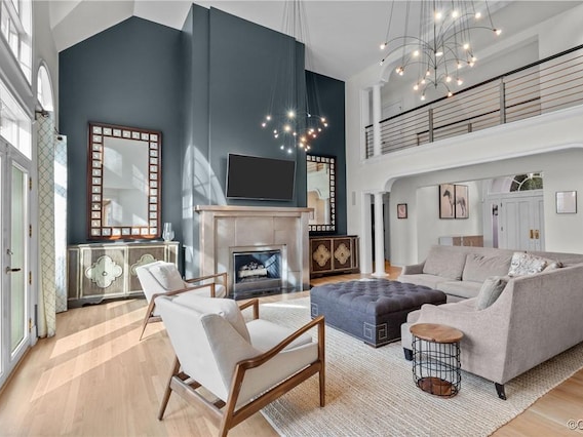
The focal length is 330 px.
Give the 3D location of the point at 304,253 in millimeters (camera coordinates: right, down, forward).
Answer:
(262, 706, 6592)

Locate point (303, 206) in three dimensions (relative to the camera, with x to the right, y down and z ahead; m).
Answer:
(0.25, -0.24, 6.90)

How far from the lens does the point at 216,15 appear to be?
236 inches

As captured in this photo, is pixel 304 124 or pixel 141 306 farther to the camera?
pixel 304 124

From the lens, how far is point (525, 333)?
2.34 m

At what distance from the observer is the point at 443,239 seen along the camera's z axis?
354 inches

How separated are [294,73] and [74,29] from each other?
147 inches

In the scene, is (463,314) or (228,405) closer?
(228,405)

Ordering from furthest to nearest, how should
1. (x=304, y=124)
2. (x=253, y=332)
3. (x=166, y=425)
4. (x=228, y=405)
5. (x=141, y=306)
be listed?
(x=304, y=124), (x=141, y=306), (x=253, y=332), (x=166, y=425), (x=228, y=405)

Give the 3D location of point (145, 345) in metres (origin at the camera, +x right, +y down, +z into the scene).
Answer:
(-1.56, 1.36, 3.61)

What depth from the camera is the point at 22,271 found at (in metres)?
3.50

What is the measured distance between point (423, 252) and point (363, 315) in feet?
19.6

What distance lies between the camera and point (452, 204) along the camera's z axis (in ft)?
30.4

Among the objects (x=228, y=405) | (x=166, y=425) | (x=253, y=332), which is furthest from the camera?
(x=253, y=332)

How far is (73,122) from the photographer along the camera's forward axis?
5602 mm

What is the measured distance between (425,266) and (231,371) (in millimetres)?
4244

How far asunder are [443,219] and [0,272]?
30.1 feet

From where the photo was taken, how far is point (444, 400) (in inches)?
91.1

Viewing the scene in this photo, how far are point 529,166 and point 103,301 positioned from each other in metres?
7.88

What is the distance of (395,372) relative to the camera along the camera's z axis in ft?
9.10

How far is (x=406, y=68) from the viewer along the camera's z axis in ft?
27.0

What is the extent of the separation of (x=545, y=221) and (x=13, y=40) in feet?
27.5

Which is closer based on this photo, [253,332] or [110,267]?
[253,332]
